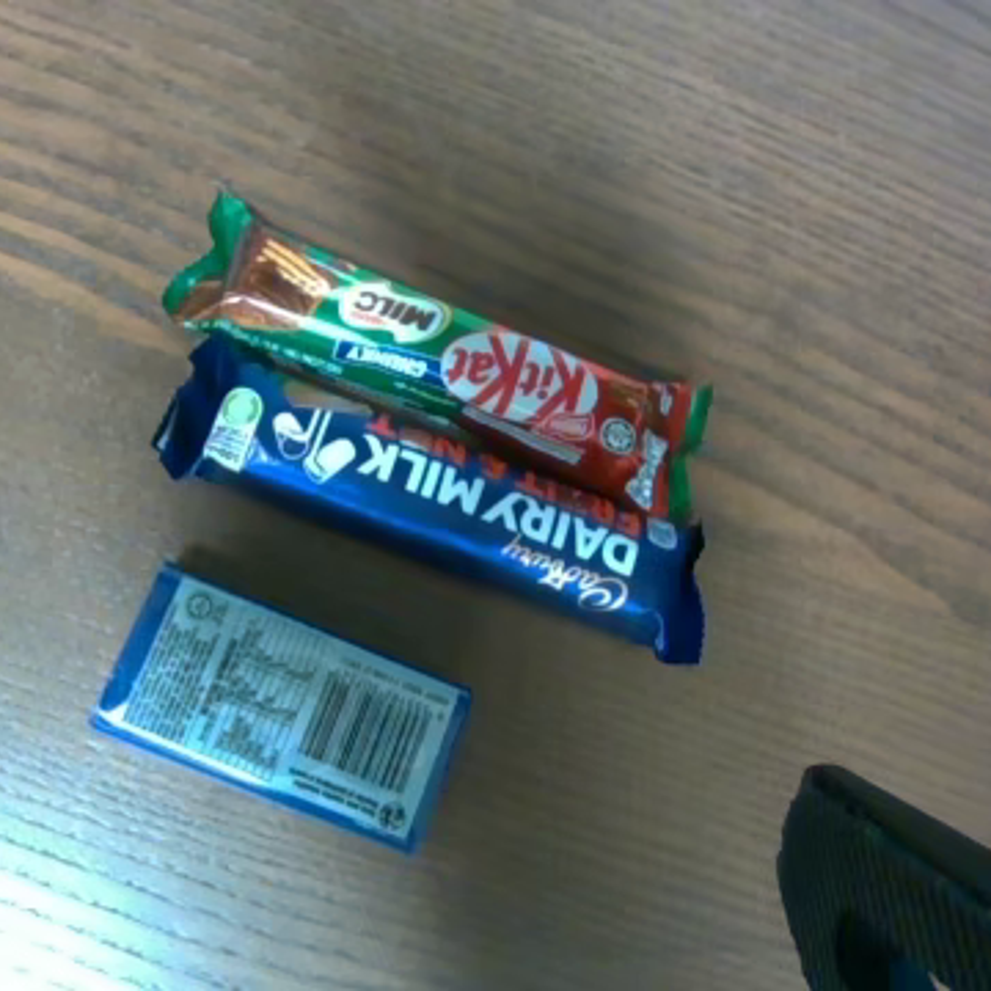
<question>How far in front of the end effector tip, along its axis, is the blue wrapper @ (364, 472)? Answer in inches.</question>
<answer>4.9 in more.</answer>
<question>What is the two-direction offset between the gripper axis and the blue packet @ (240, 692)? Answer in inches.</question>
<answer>Go 1.1 in left and 2.0 in down.</answer>
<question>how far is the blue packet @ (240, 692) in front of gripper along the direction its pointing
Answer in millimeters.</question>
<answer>Around 86 mm to go.</answer>
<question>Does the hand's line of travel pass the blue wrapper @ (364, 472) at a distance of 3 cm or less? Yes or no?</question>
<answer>yes</answer>
